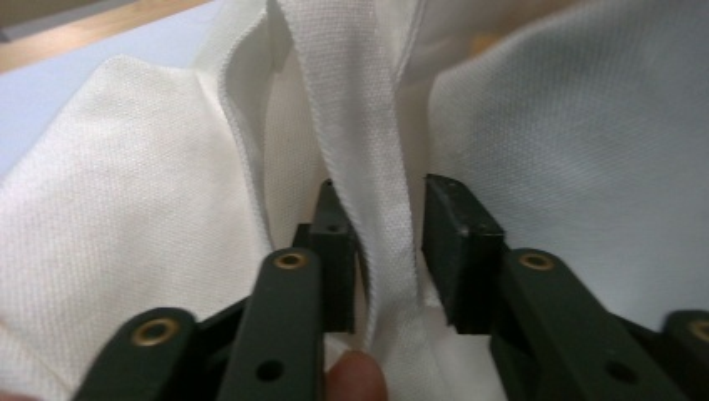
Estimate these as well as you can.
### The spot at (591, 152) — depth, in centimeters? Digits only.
9.6

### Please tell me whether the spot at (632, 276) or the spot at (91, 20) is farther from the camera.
spot at (91, 20)

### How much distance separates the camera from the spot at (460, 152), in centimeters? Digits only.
10.4

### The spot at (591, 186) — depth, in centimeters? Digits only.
9.9

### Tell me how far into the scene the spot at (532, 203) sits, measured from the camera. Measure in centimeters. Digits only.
10.3

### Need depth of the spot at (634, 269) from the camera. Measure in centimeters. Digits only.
11.0

